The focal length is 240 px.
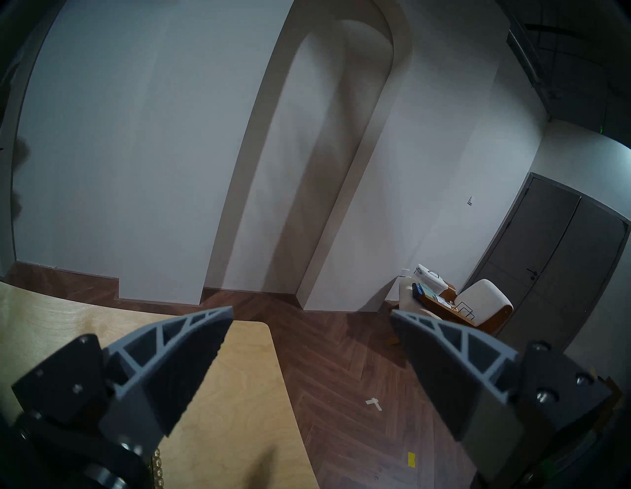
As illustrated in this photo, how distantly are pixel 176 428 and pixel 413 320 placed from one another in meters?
0.369

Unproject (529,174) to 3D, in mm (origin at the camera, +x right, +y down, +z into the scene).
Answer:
(2675, -858, 2514)

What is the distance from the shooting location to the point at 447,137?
1.665m

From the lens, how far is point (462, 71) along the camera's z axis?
146.1 cm

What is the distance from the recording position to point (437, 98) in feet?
4.899

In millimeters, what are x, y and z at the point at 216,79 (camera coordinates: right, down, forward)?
(-445, -762, 1016)

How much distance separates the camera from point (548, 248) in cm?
216.7

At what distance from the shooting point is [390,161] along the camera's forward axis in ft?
5.188

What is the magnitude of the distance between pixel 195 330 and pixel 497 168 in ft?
10.364

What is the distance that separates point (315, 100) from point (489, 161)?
1.990 m

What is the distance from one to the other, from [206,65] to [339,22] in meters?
0.856

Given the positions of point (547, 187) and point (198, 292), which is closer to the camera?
point (198, 292)

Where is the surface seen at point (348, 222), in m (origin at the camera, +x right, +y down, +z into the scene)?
(0.256, -0.150, 1.680)

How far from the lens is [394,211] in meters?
1.796

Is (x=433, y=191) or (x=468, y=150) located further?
(x=468, y=150)

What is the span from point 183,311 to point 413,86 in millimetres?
2031

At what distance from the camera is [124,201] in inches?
43.50

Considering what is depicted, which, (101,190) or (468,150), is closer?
(101,190)

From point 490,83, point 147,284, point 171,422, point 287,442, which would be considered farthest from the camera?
point 490,83

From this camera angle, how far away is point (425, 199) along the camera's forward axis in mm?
1858

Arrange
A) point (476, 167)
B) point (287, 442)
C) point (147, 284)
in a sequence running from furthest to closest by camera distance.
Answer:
point (476, 167)
point (147, 284)
point (287, 442)

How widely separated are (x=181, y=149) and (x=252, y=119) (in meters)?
0.445

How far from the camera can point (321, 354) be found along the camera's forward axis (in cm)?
151.6
